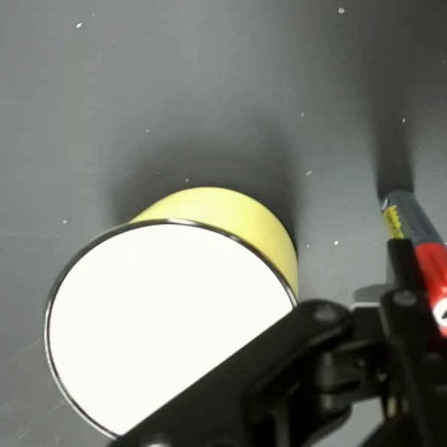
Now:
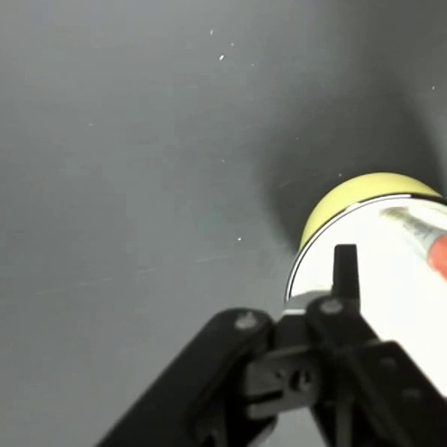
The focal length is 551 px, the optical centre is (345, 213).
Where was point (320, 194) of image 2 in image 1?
[161, 194]
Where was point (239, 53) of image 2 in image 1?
[102, 26]
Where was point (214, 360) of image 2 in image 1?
on the gripper
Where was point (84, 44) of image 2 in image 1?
out of view
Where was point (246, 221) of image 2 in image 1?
[76, 203]
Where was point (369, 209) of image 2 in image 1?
[157, 229]
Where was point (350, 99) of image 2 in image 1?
[213, 104]
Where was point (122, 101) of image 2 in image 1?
out of view
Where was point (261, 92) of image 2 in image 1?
[119, 72]
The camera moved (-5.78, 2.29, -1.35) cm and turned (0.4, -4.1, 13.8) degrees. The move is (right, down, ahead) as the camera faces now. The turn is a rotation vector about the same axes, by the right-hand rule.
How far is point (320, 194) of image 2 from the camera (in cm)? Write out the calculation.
Same point in image 1: (161, 194)
Lens distortion: small
Without the rotation = (161, 194) rotated by (-0.4, 4.1, -13.8) degrees = (205, 237)
Disparity in x = 205 - 320 = -115 px
Pixels from centre = 205 - 345 = -140 px
Depth = (focal length * move right - pixels from centre * move ahead) / disparity = (551 * (-5.78) - (-140) * (-1.35)) / (-115) = (-3184.78 - 189) / (-115) = -3373.78 / (-115) = 29.3 cm
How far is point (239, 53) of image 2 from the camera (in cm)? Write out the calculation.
Same point in image 1: (102, 26)
Lens distortion: small
Without the rotation = (102, 26) rotated by (-0.4, 4.1, -13.8) degrees = (112, 92)
Disparity in x = 112 - 239 = -127 px
Pixels from centre = 112 - 345 = -233 px
Depth = (focal length * move right - pixels from centre * move ahead) / disparity = (551 * (-5.78) - (-233) * (-1.35)) / (-127) = (-3184.78 - 314.55) / (-127) = -3499.33 / (-127) = 27.6 cm
